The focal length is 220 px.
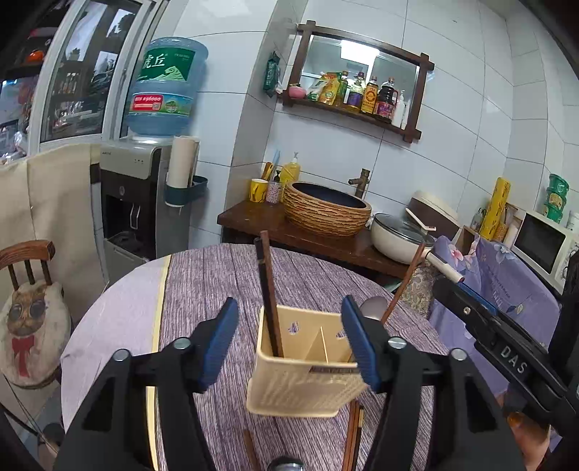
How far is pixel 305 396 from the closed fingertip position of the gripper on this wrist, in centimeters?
15.2

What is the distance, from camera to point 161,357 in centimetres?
6.5

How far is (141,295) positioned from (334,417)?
39.7 centimetres

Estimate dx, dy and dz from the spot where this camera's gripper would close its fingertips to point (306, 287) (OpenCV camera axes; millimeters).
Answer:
(40, 72, 397)

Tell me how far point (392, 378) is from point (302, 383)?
153 millimetres

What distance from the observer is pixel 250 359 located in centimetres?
30.9

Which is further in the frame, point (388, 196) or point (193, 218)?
point (388, 196)

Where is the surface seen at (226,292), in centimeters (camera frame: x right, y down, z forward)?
(-12.7, 9.9, 42.6)

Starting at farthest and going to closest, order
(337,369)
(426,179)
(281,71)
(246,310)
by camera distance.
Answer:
(426,179), (281,71), (246,310), (337,369)

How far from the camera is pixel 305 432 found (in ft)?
0.70

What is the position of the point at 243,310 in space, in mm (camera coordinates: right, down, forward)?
(-88, 127, 403)

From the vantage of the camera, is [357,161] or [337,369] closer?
[337,369]

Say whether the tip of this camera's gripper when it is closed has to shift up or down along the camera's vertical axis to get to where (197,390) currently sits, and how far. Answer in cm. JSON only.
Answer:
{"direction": "down", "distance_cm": 1.7}

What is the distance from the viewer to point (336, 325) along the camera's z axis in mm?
238

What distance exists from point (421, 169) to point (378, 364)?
4.073 ft

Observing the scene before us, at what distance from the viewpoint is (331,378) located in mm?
182

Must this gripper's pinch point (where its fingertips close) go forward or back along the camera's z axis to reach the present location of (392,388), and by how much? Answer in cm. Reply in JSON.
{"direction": "back", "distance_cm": 7.6}

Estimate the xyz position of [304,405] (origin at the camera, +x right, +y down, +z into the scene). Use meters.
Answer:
(0.017, 0.199, 0.219)

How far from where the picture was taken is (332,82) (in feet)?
2.81

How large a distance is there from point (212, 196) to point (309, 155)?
1.808 feet

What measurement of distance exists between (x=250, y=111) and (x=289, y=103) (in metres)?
0.32

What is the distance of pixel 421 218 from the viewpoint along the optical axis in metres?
0.89

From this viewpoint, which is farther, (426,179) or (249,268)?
(426,179)

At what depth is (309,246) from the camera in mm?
784

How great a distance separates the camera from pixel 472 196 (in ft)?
3.21

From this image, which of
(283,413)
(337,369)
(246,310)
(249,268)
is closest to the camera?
(337,369)

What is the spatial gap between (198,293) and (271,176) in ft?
2.78
